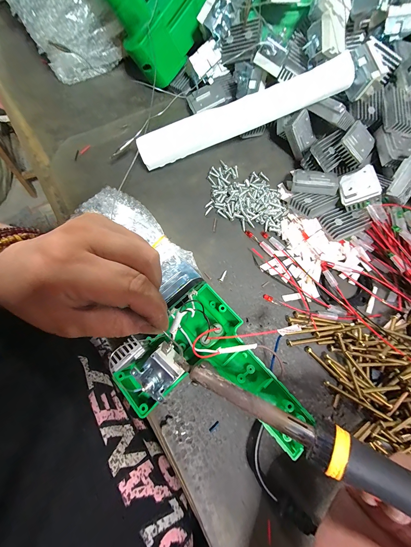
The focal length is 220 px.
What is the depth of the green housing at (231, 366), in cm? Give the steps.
Endpoints: (181, 299), (298, 459)
Physical span ≈ 16.7 cm
Apparent span = √((298 − 181)² + (459 − 299)²) = 198 px
Depth = focal length × physical span ÷ apparent span = 220 × 16.7 ÷ 198 = 18.6 cm
